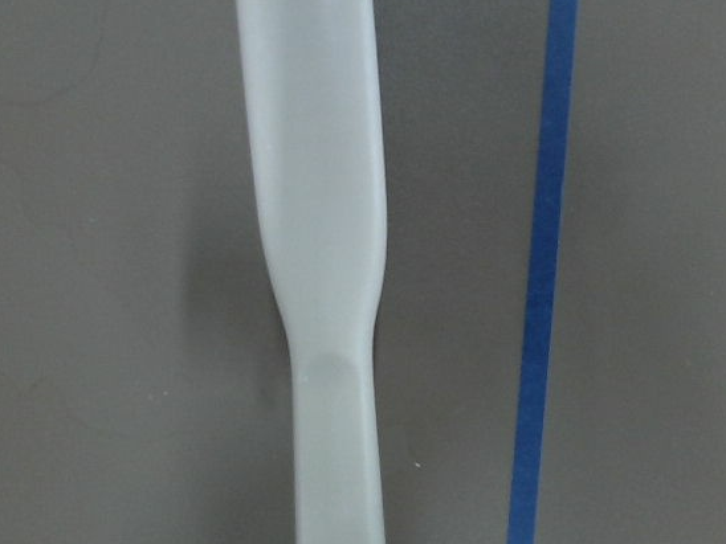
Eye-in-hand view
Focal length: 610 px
### Estimate the distance from the camera to the surface at (x=96, y=221). Measure in cm.
22.8

### I'd like the distance from the camera to the surface at (x=103, y=260). Measure in cm.
22.9

### How far is the surface at (x=1, y=44) from me, looking through this camera (cm)?
22.4

### Camera-to-surface at (x=610, y=252) range (cm)?
22.6

